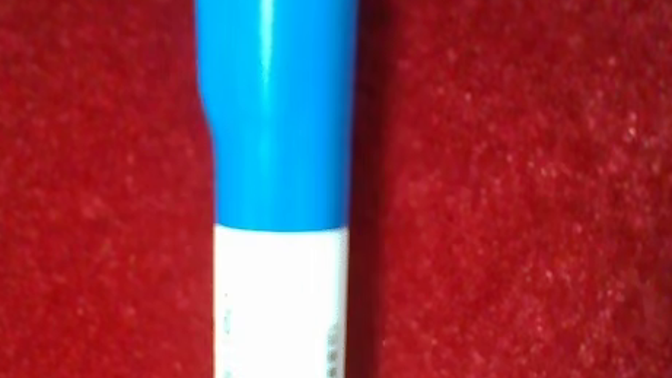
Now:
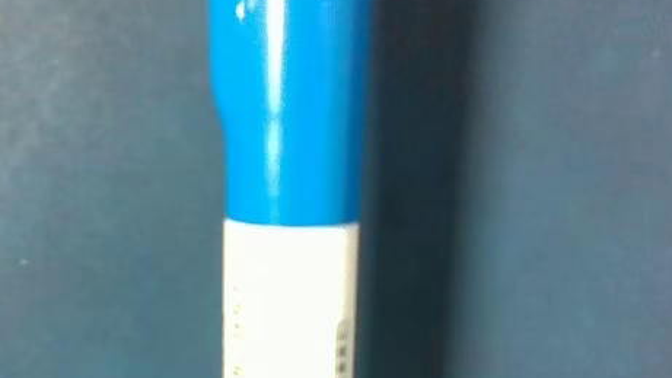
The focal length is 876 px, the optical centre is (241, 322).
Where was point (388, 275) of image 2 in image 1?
out of view
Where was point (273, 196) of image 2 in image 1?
moved
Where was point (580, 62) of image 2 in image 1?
out of view
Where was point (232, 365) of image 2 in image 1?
moved
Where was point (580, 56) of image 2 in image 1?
out of view
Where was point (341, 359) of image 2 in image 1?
moved
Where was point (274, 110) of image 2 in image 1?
moved
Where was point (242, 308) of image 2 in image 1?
moved
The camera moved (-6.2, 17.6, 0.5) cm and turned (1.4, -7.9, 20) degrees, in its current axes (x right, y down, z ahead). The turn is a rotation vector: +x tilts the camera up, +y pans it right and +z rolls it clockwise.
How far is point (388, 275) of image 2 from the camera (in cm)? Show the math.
Same point in image 1: out of view, so can't triangulate
Estimated depth ≈ 13.6 cm
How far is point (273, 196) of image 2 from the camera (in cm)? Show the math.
Same point in image 1: it moved, so can't triangulate
Estimated depth ≈ 9.3 cm
